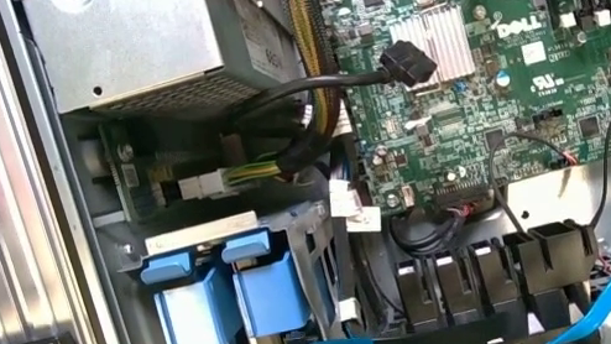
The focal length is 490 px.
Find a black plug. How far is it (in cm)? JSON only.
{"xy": [407, 64], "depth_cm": 23.8}
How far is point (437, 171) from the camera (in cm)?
31.3
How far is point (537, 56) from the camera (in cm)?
30.2
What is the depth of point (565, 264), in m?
0.238
